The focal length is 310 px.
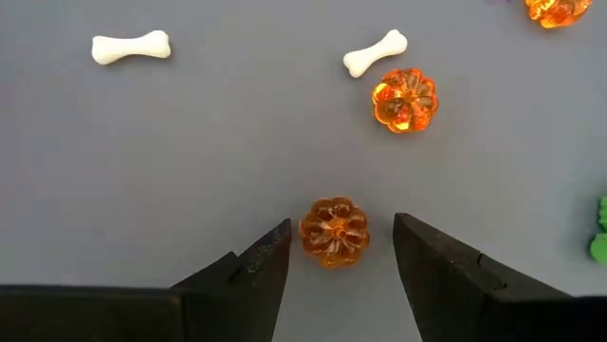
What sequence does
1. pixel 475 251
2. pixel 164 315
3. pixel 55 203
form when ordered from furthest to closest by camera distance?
pixel 55 203 → pixel 475 251 → pixel 164 315

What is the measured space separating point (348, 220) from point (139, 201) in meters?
0.068

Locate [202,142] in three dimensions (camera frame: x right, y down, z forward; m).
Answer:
(-0.035, -0.010, 0.103)

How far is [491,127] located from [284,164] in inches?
3.12

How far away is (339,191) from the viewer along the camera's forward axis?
10.6 cm

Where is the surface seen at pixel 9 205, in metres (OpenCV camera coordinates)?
(-0.093, 0.010, 0.095)

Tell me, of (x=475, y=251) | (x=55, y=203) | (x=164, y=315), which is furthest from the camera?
(x=55, y=203)

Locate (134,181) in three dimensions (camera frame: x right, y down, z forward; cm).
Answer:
(-5.6, 0.3, 9.9)

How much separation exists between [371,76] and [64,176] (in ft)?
0.355

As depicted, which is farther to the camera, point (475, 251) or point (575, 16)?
point (575, 16)

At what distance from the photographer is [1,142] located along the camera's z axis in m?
0.096

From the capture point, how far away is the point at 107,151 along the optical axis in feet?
0.326

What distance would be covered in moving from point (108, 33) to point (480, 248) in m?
0.149

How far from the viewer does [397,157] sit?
0.110 m

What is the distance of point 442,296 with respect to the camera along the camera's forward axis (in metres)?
0.074

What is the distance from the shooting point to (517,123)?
0.380 ft

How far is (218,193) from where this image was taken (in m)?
0.102

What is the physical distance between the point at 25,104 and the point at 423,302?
0.447ft

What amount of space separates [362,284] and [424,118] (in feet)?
0.197

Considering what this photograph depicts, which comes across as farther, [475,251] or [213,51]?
[213,51]

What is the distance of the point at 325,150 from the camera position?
107 mm

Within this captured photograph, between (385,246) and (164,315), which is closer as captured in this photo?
(164,315)

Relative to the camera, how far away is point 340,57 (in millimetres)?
110
